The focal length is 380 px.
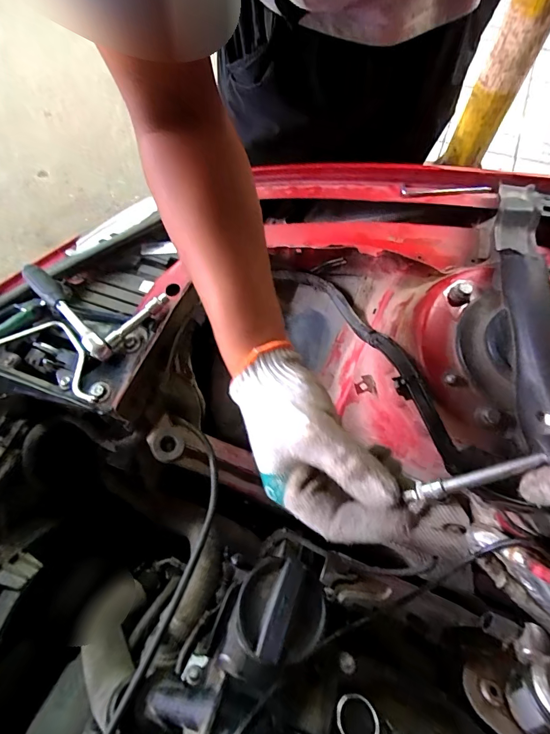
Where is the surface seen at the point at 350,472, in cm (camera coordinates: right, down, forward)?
(4.8, 6.7, 23.8)

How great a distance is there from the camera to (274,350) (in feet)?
0.97

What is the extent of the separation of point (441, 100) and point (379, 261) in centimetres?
28.2

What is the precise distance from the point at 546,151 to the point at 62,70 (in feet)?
6.58

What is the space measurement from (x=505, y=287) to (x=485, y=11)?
386 mm

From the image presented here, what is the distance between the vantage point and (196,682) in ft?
1.21

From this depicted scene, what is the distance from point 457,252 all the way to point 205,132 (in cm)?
31.0

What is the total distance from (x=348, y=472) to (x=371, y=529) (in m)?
0.04

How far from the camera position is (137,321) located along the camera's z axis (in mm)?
468

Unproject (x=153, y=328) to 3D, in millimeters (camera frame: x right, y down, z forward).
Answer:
(-152, -48, 470)

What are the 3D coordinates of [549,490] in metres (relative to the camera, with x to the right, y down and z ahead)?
(0.136, 0.061, 0.186)

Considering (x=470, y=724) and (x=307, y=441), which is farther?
(x=470, y=724)

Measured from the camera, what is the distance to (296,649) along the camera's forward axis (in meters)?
0.28

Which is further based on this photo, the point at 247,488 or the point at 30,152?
the point at 30,152

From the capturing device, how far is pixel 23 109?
4.879ft

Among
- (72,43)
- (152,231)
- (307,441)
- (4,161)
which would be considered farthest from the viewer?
(72,43)

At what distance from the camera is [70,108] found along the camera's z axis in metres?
1.53

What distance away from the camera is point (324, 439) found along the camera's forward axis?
245mm

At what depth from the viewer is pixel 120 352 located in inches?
18.42

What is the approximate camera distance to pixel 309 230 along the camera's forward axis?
0.51 m

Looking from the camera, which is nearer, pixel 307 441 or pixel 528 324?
pixel 307 441

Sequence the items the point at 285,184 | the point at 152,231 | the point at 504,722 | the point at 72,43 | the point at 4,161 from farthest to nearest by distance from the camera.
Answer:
the point at 72,43, the point at 4,161, the point at 152,231, the point at 285,184, the point at 504,722

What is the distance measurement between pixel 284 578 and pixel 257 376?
0.17 m
